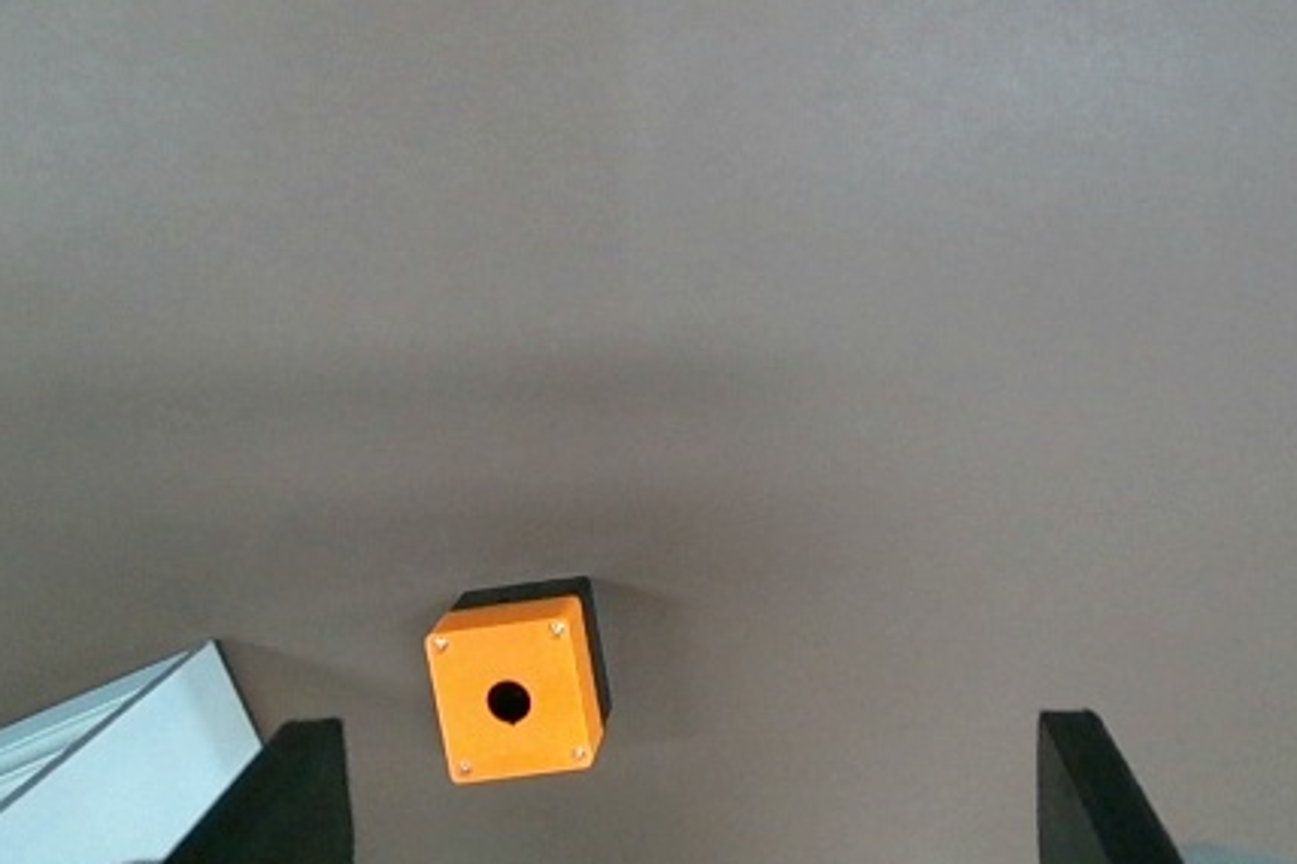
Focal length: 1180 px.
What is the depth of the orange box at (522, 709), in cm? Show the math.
Actual size ≈ 9.4 cm
Edge pixels: (506, 589), (531, 775)
Size in the image = √((531 − 506)² + (775 − 589)²) = 188 px
Distance from the camera = focal length × actual size / size in the image = 1180 × 9.4 / 188 = 59.0 cm
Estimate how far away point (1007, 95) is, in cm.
59.8
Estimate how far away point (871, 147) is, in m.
0.603
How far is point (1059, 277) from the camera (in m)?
0.608
